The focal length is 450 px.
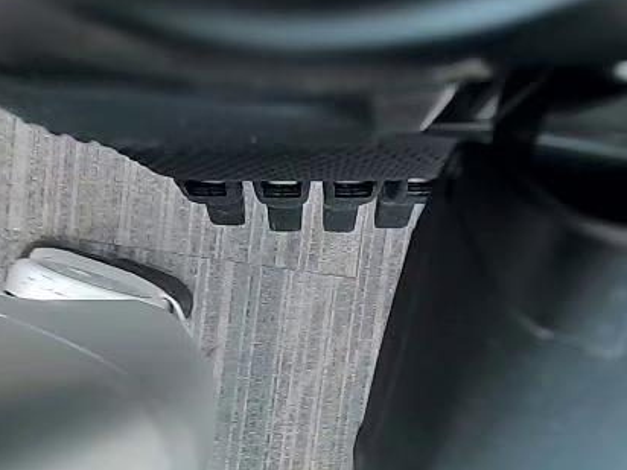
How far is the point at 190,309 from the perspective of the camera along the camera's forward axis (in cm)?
59.6

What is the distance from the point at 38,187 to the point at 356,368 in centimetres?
49.7

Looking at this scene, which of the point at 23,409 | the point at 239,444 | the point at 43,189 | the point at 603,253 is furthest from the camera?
the point at 239,444

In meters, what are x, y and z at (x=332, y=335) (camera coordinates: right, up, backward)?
(0.029, -0.153, -0.680)

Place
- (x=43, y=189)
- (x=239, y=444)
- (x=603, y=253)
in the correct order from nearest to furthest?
(x=603, y=253), (x=43, y=189), (x=239, y=444)

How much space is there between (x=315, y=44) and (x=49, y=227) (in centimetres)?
57.8

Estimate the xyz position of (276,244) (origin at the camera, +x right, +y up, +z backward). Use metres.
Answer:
(-0.053, -0.014, -0.645)

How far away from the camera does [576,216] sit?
41 millimetres

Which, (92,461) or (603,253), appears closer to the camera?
(603,253)

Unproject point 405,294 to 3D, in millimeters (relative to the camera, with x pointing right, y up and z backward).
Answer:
(12, -7, -57)

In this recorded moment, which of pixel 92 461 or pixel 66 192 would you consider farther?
pixel 66 192

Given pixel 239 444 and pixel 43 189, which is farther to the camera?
pixel 239 444

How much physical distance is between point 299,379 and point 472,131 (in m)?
0.65

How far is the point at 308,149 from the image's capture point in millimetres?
68

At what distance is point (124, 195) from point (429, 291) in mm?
576

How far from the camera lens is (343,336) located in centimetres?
68.8

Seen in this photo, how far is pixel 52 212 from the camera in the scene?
537mm

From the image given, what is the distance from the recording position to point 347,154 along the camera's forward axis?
69 millimetres

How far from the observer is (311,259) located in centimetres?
66.6

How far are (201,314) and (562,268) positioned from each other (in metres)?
0.60

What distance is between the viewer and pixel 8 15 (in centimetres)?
4.6

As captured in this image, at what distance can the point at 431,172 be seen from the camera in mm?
76
